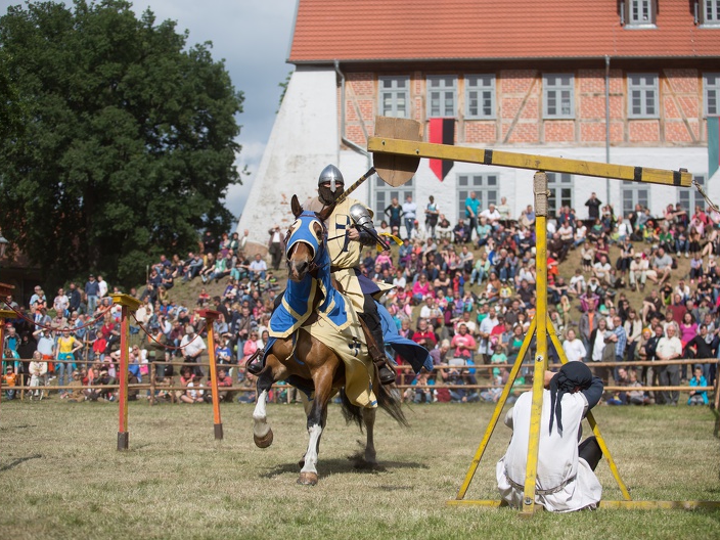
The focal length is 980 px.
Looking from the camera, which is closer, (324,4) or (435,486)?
(435,486)

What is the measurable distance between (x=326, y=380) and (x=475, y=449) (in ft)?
12.8

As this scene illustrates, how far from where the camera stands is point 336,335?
998 cm

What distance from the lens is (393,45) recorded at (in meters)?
40.1

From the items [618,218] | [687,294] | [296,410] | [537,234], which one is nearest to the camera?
[537,234]

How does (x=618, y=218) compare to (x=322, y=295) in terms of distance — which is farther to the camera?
(x=618, y=218)

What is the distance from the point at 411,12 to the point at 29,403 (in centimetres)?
2637

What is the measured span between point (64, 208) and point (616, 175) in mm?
42696

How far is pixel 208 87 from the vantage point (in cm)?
4844

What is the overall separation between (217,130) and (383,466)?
37979mm

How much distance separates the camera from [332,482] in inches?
383

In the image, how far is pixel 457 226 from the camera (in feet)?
107

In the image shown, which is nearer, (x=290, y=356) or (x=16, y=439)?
(x=290, y=356)

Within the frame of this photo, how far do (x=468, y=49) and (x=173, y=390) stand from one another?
23280 millimetres

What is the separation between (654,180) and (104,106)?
134ft

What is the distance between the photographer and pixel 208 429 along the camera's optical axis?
50.6 ft

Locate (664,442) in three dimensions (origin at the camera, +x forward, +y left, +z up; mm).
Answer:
(13801, -4318, -2446)

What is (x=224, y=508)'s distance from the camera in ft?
25.6

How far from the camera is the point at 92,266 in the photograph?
4592cm

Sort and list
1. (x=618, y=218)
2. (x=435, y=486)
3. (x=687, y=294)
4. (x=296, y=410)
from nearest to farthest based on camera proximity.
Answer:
(x=435, y=486), (x=296, y=410), (x=687, y=294), (x=618, y=218)

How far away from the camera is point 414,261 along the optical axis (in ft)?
97.4

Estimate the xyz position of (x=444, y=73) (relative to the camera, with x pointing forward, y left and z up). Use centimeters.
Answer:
(4001, -346, 807)

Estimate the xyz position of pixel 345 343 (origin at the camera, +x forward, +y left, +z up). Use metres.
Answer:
(10.08, 0.15, -0.75)
